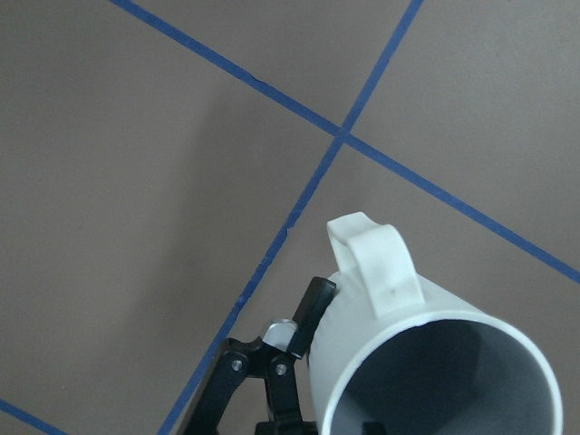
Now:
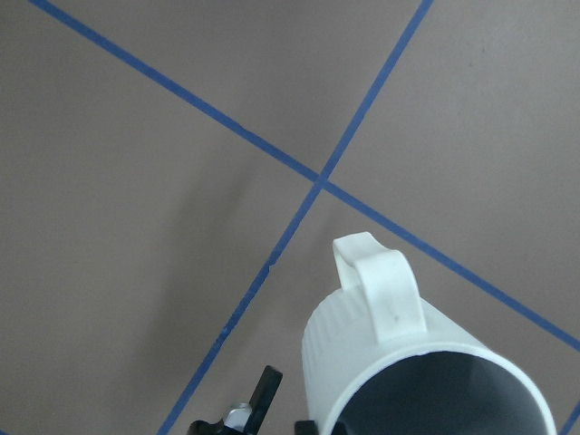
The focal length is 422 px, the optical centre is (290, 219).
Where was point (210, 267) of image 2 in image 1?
[174, 138]
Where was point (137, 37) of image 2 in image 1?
out of view
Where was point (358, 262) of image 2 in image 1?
moved
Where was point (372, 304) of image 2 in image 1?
moved
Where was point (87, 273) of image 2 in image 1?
[36, 135]
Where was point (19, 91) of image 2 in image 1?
out of view
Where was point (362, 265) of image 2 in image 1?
moved
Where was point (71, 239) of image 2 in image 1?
[18, 95]
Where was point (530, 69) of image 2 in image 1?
out of view
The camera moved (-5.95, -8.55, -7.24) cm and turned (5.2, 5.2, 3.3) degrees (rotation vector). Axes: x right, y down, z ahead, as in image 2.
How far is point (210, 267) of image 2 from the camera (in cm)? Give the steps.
In image 1: (174, 138)
Lens distortion: small
Corrected for the turn = (174, 138) rotated by (-5.2, -5.2, -3.3) degrees = (130, 183)
Disparity in y = 183 − 267 = -84 px
Pixels from centre = 183 − 219 = -36 px
Depth = (focal length × move down − pixels from centre × move ahead) ÷ disparity = (422 × (-8.55) − (-36) × (-7.24)) ÷ (-84) = (-3608.1 − 260.64) ÷ (-84) = -3868.74 ÷ (-84) = 46.1 cm
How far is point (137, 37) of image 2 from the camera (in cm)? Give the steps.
In image 1: out of view, so can't triangulate
Depth ≈ 44.0 cm
